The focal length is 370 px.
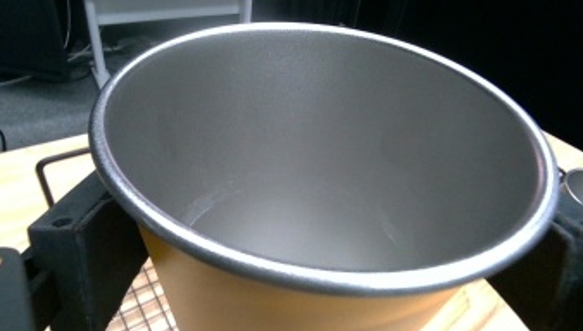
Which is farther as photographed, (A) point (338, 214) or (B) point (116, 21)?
(B) point (116, 21)

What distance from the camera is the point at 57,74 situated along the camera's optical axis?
54.61 inches

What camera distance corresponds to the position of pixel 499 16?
1132mm

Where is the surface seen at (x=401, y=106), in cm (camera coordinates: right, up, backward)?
(2.9, 1.6, -10.1)

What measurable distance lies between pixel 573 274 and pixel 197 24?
2.284 meters

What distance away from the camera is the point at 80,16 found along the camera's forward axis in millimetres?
1771

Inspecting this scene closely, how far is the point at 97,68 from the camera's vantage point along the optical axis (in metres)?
1.570

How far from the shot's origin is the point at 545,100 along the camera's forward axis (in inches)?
41.58

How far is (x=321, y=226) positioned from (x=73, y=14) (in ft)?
6.909

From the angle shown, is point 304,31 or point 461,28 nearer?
point 304,31

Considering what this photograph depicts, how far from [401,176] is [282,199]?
0.135 feet

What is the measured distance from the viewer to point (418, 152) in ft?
0.328

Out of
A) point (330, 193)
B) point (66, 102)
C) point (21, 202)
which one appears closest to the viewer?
point (330, 193)

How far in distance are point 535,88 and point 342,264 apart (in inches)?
46.51

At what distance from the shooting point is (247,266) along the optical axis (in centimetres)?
4.5

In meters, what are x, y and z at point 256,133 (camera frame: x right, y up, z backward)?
(-0.011, 0.010, -0.114)

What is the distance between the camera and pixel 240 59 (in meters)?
0.099

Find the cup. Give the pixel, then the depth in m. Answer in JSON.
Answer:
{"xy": [321, 202], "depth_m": 0.127}
